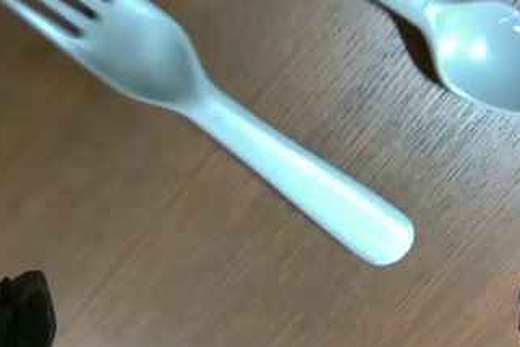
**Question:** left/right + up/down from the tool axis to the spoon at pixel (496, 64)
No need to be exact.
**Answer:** Right by 73 mm, up by 12 mm.

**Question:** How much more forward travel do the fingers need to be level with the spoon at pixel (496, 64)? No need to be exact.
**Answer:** Roughly 93 mm.

